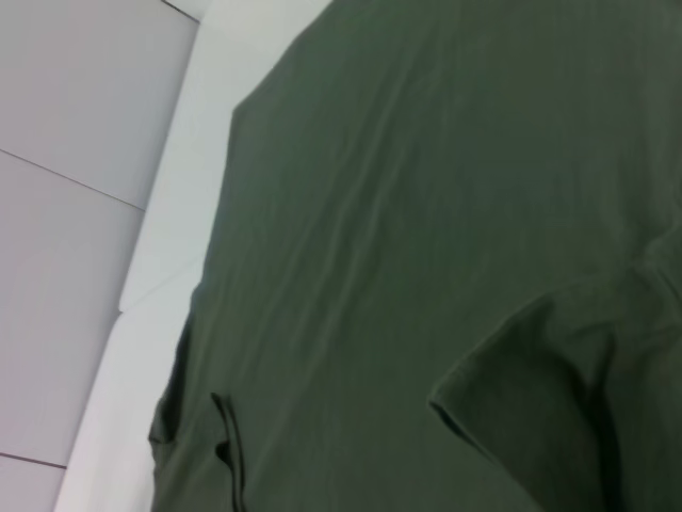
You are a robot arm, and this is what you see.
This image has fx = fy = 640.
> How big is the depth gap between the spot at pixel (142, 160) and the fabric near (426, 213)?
~65.5 centimeters
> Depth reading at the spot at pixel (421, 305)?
~34.4 centimeters
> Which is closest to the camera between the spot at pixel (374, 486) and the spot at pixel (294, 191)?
the spot at pixel (374, 486)
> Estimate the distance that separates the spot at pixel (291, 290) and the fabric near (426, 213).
~14.5 centimeters
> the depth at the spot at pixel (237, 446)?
~45.1 centimeters
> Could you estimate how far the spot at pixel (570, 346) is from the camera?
~25.4 centimeters
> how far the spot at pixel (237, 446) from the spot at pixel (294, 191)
~21.2 centimeters
